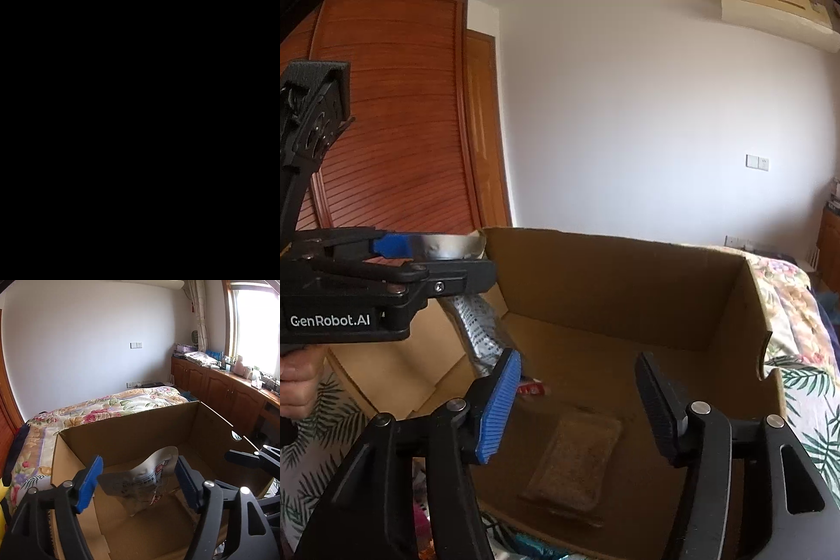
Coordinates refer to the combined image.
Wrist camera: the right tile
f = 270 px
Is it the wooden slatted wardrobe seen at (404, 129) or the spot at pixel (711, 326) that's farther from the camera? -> The more distant is the wooden slatted wardrobe seen at (404, 129).
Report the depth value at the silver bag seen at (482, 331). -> 163 mm from the camera.
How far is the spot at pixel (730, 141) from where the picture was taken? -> That's 1284 mm.
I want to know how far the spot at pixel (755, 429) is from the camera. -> Maybe 56 mm.
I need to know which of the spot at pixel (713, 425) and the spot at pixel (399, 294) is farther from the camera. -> The more distant is the spot at pixel (399, 294).
